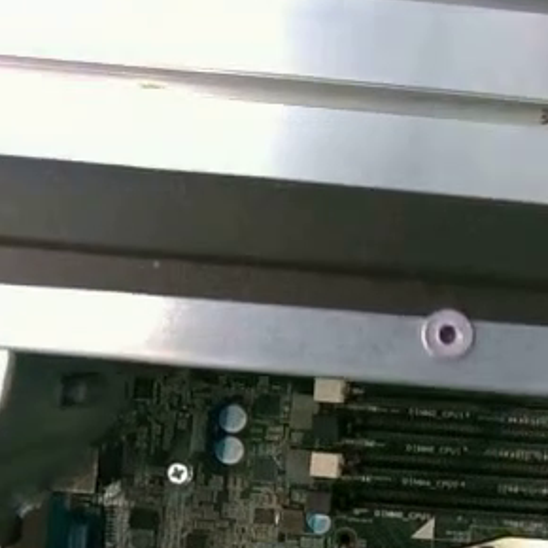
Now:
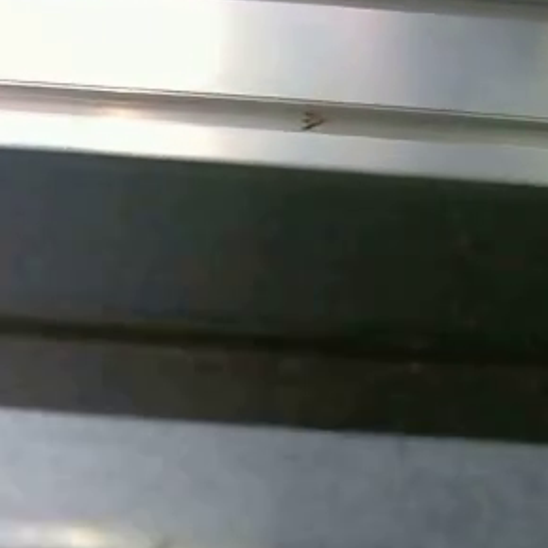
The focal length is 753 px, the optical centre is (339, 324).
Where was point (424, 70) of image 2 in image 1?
out of view
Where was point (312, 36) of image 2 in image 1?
out of view
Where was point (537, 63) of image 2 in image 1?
out of view
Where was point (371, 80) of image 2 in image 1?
out of view
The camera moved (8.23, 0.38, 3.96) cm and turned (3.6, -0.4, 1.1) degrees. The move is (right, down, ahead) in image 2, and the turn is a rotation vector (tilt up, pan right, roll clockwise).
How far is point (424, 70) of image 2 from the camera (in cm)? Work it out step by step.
Match in image 1: out of view, so can't triangulate
Depth ≈ 22.1 cm
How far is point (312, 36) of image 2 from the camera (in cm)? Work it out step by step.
Match in image 1: out of view, so can't triangulate
Depth ≈ 22.1 cm
